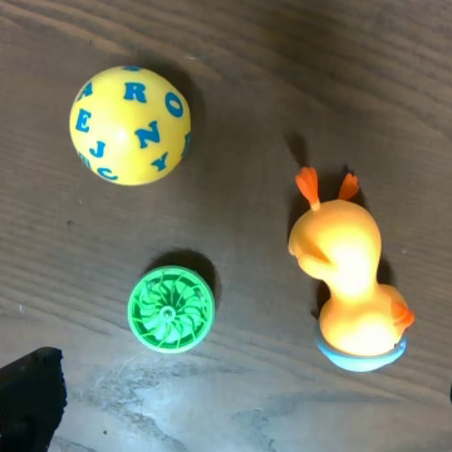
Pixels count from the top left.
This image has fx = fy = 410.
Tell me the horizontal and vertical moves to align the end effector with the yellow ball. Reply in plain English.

Lining up the fingers on the yellow ball means moving them 6.0 cm to the left and 3.1 cm up.

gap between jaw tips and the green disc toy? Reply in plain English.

From the fingertips, the distance to the green disc toy comes to 15.3 cm.

